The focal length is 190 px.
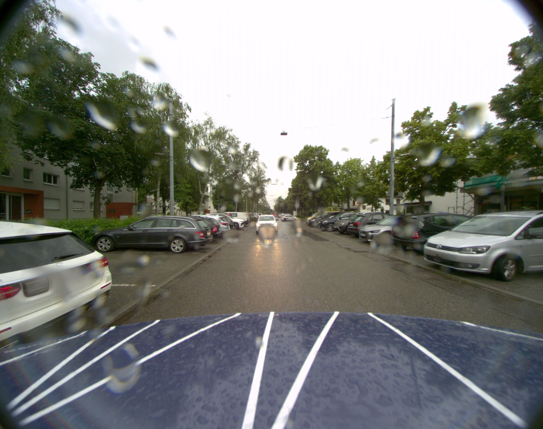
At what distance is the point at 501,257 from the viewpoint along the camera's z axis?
438 cm

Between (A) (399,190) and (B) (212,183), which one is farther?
(B) (212,183)

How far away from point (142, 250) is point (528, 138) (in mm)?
17977

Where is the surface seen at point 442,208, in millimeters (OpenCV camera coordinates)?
(23780, -1077, 26657)

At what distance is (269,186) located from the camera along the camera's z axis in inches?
1879

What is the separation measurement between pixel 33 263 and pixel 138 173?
72.0ft

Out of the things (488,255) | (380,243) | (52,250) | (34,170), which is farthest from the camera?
(34,170)

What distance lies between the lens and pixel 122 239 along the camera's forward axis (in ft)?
23.9

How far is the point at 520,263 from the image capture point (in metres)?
4.42

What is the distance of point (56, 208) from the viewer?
835 inches

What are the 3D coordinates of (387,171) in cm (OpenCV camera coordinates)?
(1220, -477, 2016)

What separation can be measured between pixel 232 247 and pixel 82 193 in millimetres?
27842

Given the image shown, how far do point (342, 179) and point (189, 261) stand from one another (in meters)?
33.2

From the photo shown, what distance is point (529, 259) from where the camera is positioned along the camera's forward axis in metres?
4.35

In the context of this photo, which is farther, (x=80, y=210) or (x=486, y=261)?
(x=80, y=210)

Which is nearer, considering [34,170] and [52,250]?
[52,250]

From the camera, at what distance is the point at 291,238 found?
12.7 m

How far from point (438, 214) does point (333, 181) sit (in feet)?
50.3

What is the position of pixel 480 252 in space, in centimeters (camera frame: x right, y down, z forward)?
(490, 85, 450)

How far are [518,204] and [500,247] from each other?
20520 mm

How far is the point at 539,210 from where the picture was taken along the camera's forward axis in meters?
14.8

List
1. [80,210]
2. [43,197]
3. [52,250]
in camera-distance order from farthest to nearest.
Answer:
[80,210] > [43,197] > [52,250]

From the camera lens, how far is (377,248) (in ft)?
31.0
